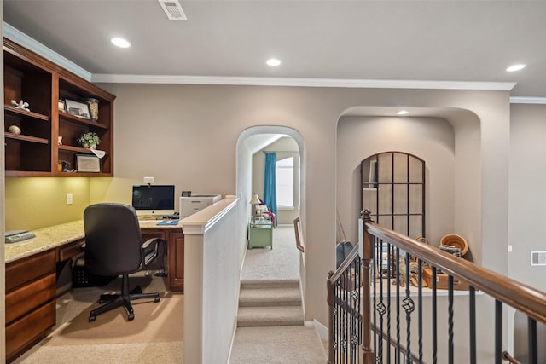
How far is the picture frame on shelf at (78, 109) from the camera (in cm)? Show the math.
Edge pixels: (64, 100), (91, 118)
True size ≈ 36.6 cm
Size in pixels = √((91 - 64)² + (118 - 100)²) = 32 px
Focal length ≈ 250 px
Distance = focal length · true size / size in pixels = 250 · 36.6 / 32 = 285.9 cm
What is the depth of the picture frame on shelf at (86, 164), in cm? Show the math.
Edge pixels: (75, 163), (100, 163)
True size ≈ 29.3 cm
Size in pixels = 100 - 75 = 25 px
Distance = focal length · true size / size in pixels = 250 · 29.3 / 25 = 293.0 cm
